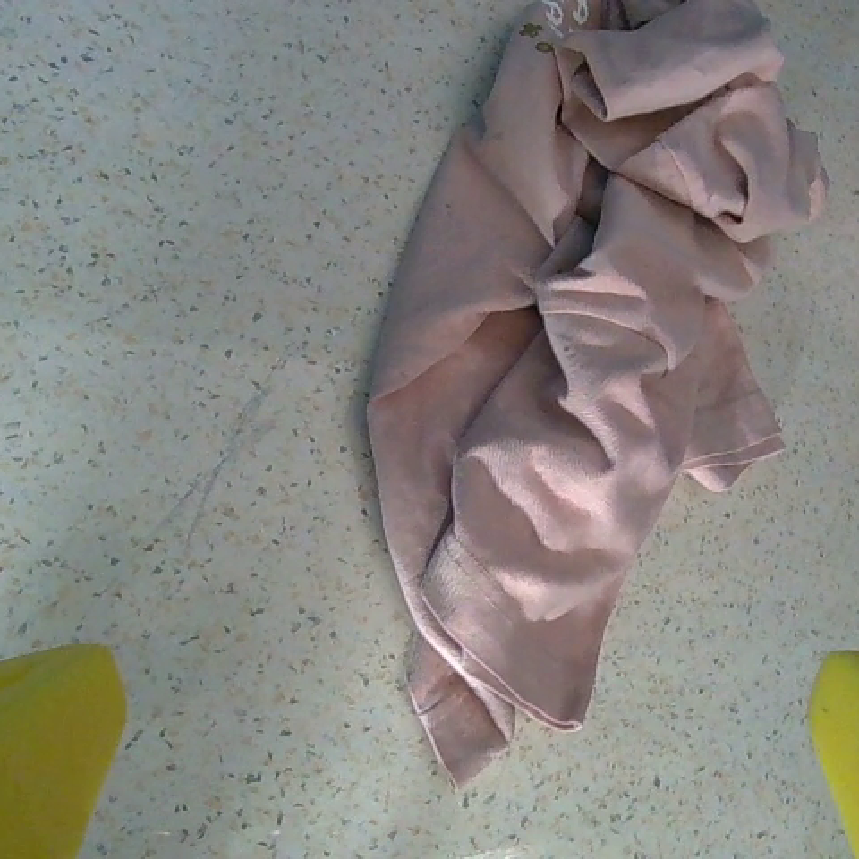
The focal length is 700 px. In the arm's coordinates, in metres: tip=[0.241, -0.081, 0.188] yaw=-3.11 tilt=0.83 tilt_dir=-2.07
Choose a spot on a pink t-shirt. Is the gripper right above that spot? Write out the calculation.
Pink t-shirt: at (598, 396)
Spot straight below the gripper: (222, 620)
Gap right in the picture: about 0.121 m
Gap up in the picture: about 0.083 m
Picture right, in the arm's axes = (cos(yaw), sin(yaw)) = (cos(-3.11), sin(-3.11)) = (-1.000, -0.032)
Picture up, in the arm's axes = (-sin(yaw), cos(yaw)) = (0.032, -1.000)
Move = gap right * picture right + gap up * picture up = 0.121 * (-1.000, -0.032) + 0.083 * (0.032, -1.000) = (-0.118, -0.087) m
Goal = tip + move = (0.241, -0.081) + (-0.118, -0.087) = (0.123, -0.168) m
Length of the move = sqrt((-0.118)^2 + (-0.087)^2) = 0.147 m
Lined up (within 0.02 m)? 0.147 >= 0.02, so no
